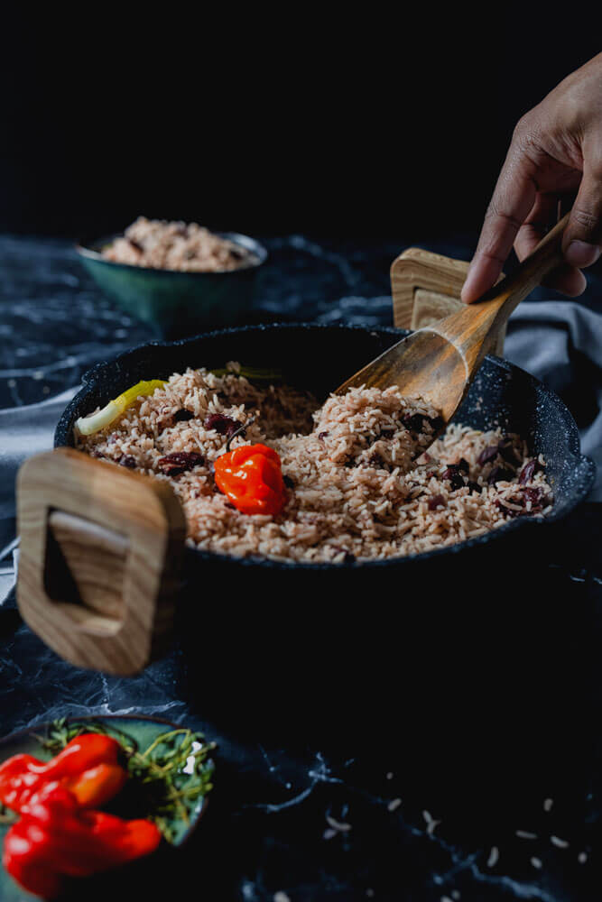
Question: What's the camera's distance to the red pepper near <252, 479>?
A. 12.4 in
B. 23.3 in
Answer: B.

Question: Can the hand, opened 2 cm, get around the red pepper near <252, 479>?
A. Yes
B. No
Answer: B.

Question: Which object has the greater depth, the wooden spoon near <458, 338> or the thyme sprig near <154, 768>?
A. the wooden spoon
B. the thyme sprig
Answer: A.

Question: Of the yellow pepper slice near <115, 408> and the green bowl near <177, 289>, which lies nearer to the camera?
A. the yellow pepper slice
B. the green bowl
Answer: A.

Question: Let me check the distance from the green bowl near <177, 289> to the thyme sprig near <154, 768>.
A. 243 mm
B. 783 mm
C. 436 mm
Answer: C.

